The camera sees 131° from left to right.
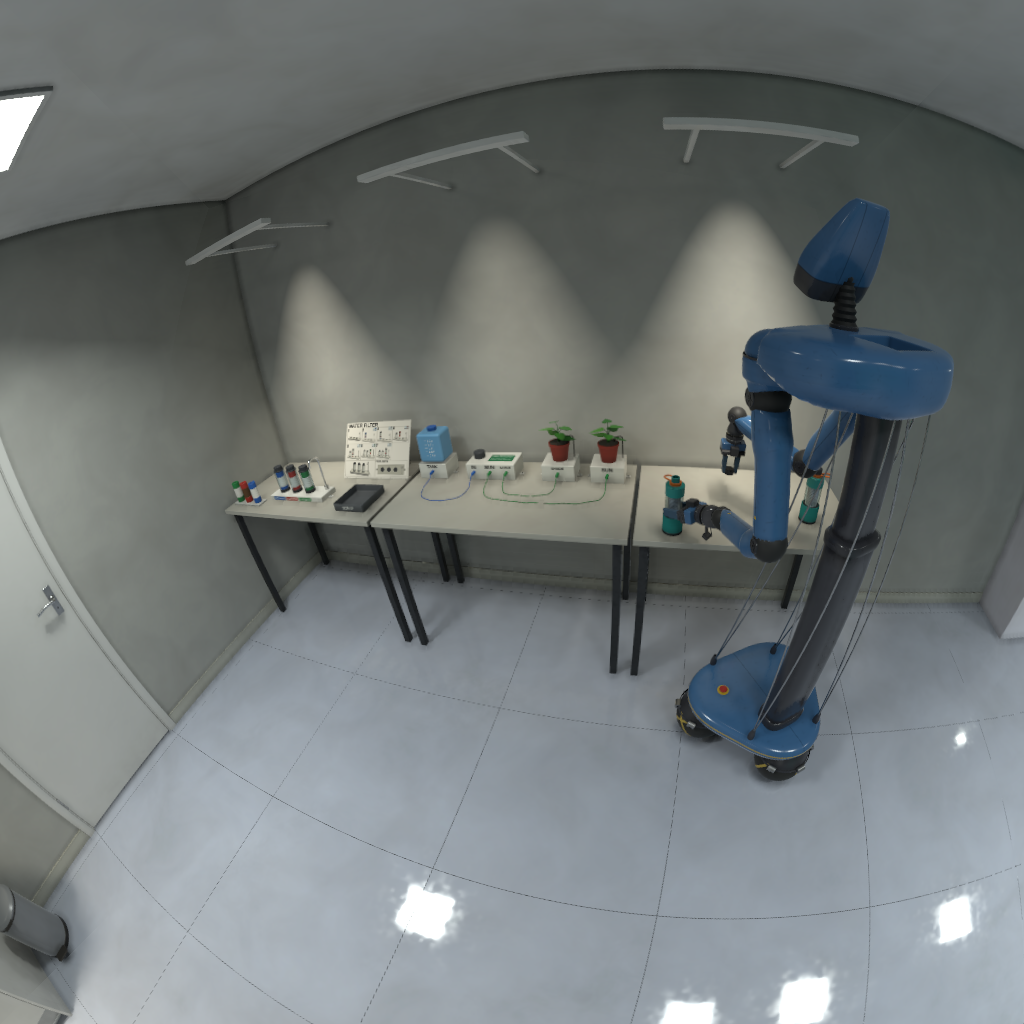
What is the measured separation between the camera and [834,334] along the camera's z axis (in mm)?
731

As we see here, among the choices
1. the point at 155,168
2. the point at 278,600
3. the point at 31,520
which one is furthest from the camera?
the point at 278,600

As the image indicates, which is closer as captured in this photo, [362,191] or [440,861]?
[440,861]

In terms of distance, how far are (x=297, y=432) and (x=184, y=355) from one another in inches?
35.40

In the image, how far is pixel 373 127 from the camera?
4.937 ft

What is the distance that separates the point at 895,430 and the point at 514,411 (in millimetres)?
1642

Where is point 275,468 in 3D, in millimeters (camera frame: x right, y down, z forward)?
(-1263, -232, 2165)

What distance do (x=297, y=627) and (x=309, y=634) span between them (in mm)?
130

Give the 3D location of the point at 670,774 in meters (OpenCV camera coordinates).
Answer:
(0.626, 1.037, 1.491)

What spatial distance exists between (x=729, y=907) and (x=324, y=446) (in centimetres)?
303.8

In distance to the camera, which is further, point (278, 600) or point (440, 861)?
point (278, 600)

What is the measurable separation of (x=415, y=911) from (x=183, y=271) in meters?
3.145

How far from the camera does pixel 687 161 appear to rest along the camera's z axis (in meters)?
1.280

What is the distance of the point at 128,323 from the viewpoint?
1.506m

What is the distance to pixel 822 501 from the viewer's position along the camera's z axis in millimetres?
1577

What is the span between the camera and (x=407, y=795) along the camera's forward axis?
5.069ft

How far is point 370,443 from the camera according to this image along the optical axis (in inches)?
90.13

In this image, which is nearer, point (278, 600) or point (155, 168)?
point (155, 168)

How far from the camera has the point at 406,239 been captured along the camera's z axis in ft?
5.889

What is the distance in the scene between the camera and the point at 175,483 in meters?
1.928

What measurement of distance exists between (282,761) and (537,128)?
300.6 centimetres

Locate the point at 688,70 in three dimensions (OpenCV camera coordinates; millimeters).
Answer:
(699, -1748, 1059)

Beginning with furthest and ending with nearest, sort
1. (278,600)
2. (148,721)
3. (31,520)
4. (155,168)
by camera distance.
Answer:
(278,600), (148,721), (31,520), (155,168)
